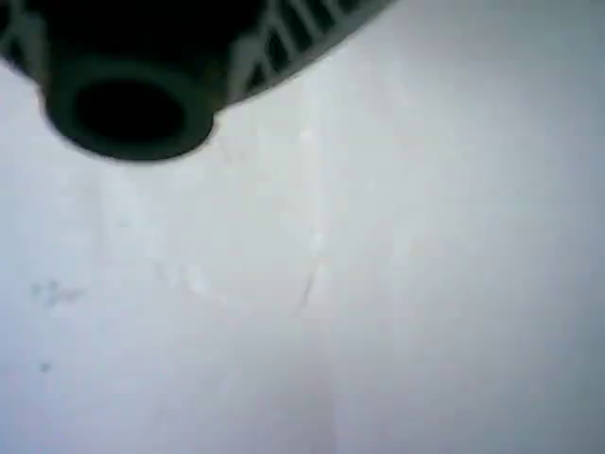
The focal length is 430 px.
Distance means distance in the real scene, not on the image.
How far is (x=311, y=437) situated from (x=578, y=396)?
0.16 m

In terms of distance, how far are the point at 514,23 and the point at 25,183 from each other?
0.26m

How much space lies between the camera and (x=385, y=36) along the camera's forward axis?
0.692 ft

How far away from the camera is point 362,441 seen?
25.5cm

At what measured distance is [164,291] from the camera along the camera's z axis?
0.761 ft

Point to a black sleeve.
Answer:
(128, 113)

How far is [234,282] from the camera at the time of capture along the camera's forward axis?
23.3 cm

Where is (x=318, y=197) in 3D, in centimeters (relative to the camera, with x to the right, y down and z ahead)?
(1.1, -1.2, 22.5)

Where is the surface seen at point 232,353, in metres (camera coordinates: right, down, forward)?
(-0.036, 0.074, 0.240)

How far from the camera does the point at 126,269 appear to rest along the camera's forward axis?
228 millimetres

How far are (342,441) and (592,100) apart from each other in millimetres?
231

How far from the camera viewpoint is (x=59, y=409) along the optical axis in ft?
0.80

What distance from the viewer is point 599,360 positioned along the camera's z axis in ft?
0.83

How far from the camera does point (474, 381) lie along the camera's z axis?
0.25 m

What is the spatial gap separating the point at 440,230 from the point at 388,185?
0.04m
